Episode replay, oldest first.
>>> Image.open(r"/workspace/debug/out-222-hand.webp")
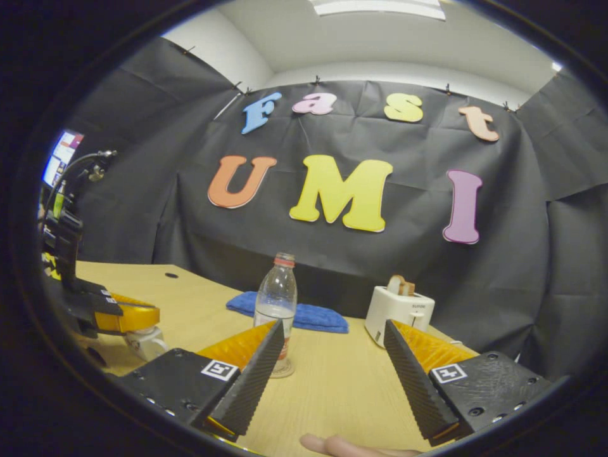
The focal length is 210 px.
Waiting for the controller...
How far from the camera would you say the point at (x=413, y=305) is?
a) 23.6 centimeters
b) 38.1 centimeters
b)

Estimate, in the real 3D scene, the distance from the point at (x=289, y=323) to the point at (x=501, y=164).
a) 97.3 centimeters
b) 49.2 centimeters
a)

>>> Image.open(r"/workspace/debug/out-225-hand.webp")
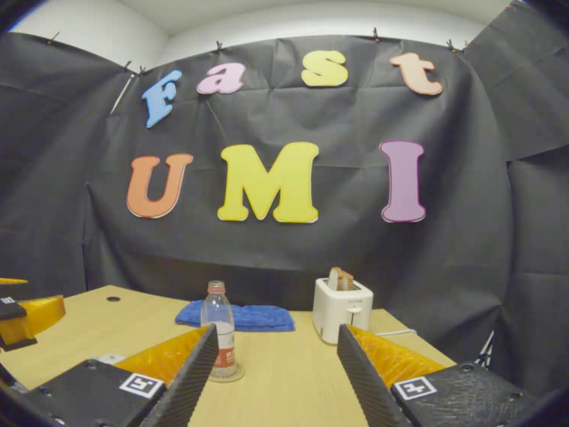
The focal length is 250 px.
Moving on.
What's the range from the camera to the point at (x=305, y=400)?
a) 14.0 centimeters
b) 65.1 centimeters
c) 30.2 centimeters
c)

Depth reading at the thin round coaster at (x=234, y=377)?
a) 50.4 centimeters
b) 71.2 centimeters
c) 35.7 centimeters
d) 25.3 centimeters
c)

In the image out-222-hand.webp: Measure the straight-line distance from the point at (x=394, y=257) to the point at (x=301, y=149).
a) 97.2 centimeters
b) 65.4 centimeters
b)

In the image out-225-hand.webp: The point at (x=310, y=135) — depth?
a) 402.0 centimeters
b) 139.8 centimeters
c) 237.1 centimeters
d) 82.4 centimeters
d)

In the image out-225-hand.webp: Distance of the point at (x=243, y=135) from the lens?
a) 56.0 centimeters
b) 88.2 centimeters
b)

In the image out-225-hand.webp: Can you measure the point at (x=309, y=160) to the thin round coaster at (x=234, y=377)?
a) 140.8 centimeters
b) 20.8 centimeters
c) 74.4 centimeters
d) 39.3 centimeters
c)

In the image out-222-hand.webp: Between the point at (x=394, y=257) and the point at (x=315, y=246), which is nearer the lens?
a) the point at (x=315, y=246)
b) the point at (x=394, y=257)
b)

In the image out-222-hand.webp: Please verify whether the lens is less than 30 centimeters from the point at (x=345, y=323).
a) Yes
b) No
b)

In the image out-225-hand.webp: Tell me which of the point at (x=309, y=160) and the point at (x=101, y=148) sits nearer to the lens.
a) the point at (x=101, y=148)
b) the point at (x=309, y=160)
b)

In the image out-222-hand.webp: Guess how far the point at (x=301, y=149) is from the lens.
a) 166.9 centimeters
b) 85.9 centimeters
b)

